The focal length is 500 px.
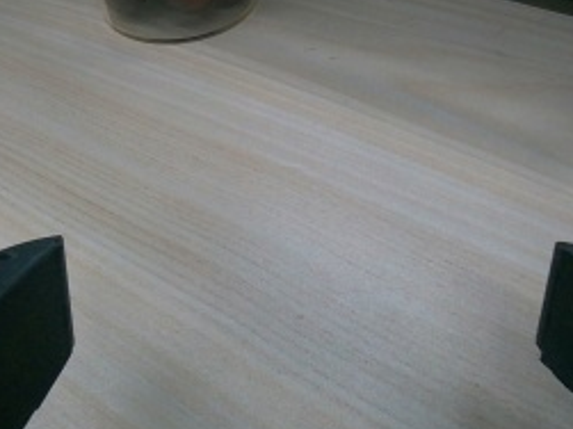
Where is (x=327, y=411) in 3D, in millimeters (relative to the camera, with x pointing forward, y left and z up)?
(109, -9, -44)

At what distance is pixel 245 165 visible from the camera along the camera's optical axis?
15.4 centimetres

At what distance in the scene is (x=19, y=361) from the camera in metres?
0.065

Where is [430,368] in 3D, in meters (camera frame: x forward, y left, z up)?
(0.116, -0.033, -0.035)

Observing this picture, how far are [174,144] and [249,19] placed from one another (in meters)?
0.075

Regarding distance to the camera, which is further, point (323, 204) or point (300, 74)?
point (300, 74)

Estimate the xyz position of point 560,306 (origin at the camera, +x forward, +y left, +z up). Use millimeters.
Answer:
(83, -44, -15)

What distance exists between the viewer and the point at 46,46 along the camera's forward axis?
0.631 feet

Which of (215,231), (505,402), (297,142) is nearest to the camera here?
(505,402)

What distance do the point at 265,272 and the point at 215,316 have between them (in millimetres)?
18

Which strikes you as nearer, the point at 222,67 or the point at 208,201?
the point at 208,201

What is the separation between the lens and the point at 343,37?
19.3 cm

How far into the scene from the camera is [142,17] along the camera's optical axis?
186mm

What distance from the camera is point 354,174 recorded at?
5.96 inches

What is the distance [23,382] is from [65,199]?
8.9 cm

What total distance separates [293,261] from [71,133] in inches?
3.50

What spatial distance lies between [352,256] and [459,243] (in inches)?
1.16

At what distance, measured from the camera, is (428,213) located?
0.143m

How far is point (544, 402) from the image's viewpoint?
0.366 feet

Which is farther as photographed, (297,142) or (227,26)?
(227,26)

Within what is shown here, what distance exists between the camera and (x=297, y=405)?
110 mm

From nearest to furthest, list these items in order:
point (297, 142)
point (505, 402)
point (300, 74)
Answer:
point (505, 402) → point (297, 142) → point (300, 74)

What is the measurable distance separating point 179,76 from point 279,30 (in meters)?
0.046
